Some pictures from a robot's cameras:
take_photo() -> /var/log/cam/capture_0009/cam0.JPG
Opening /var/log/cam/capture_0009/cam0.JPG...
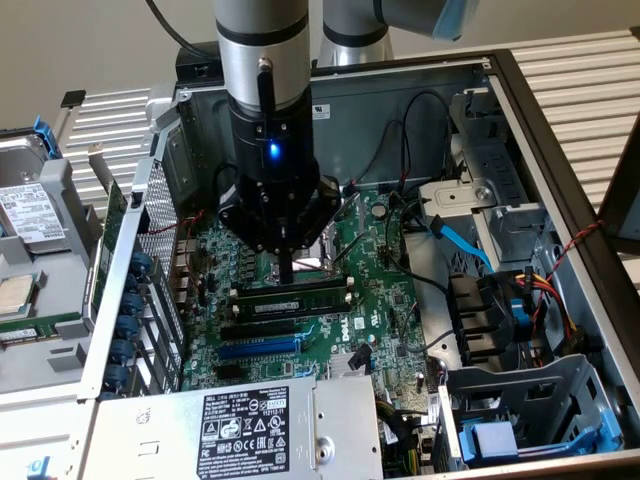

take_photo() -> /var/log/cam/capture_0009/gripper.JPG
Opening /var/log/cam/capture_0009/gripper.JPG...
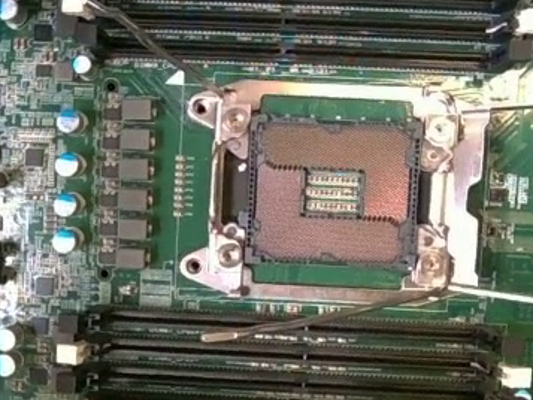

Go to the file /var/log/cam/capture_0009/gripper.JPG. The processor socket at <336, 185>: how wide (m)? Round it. ~0.06 metres
